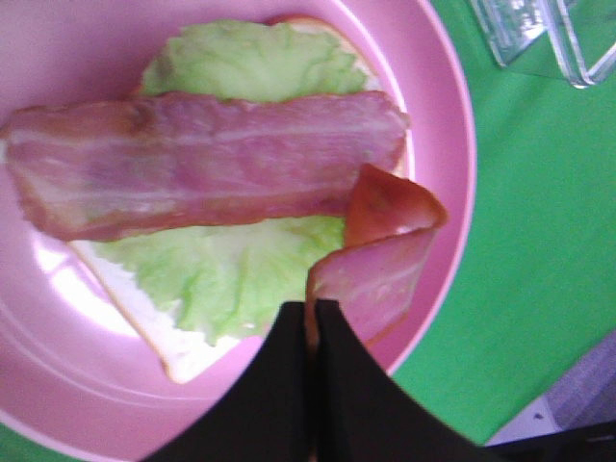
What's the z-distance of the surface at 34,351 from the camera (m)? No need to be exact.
0.17 m
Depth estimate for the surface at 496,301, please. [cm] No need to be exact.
29 cm
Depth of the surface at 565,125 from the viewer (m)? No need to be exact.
0.28 m
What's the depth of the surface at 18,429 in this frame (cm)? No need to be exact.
15 cm
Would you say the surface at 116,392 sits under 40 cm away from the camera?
yes
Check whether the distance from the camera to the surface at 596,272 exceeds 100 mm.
yes
